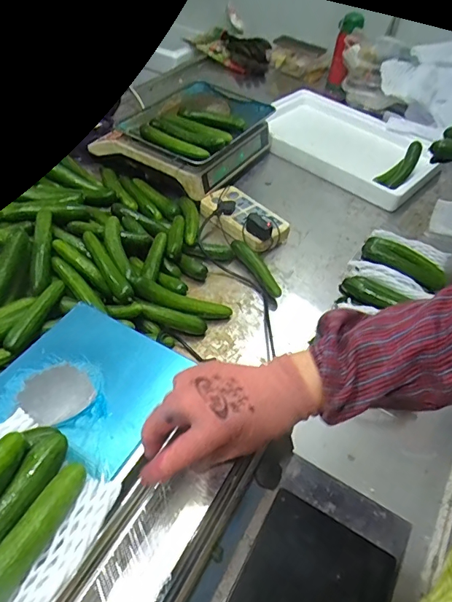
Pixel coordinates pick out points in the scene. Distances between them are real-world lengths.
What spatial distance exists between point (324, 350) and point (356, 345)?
2.6 centimetres

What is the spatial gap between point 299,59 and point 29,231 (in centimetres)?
111.9

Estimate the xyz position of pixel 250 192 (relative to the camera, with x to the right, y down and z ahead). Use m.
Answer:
(0.057, -0.253, 1.059)

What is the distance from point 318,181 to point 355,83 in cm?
46.5

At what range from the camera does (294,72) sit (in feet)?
4.74

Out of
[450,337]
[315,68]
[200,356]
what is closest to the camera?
[450,337]

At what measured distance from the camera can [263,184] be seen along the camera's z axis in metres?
1.06

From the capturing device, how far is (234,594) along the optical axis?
1.300ft

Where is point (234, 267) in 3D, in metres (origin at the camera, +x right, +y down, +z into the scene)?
(0.016, -0.064, 0.862)

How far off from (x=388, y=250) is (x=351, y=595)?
571mm

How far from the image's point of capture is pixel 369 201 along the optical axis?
999 mm

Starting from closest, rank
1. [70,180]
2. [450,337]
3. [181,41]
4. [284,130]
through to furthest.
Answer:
1. [450,337]
2. [70,180]
3. [284,130]
4. [181,41]

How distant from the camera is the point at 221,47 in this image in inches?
60.06

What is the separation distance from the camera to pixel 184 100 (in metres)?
1.09

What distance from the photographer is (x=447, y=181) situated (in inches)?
44.14

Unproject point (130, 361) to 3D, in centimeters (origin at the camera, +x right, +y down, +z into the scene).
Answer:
(-10.3, 6.5, 49.1)

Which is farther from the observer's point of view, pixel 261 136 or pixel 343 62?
pixel 343 62

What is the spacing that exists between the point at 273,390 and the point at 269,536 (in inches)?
5.61

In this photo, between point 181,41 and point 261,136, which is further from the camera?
point 181,41

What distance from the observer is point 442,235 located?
36.44 inches

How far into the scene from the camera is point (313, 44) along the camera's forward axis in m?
1.41

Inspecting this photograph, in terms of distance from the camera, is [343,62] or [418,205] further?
[343,62]

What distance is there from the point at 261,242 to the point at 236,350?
241mm
